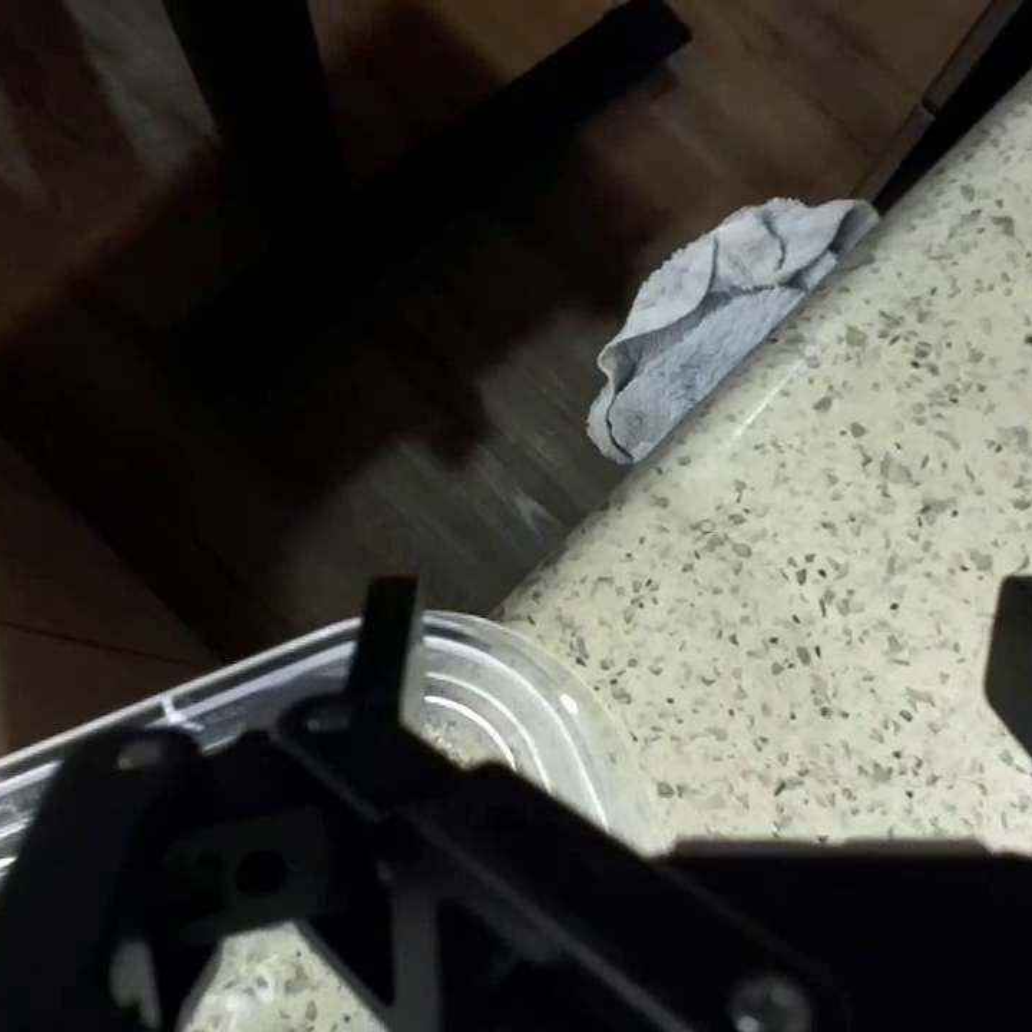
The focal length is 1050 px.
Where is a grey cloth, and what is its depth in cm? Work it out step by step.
Position in the image: (731, 284)
Endpoints: (588, 423), (810, 207)
Size in the image = √((810 - 588)² + (423 - 207)²) = 310 px
Real size ≈ 12.1 cm
Depth = focal length · real size / size in the image = 1050 · 12.1 / 310 = 41.0 cm
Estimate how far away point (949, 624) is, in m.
0.270
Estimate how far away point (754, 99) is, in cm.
123.1
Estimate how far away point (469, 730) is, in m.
0.258
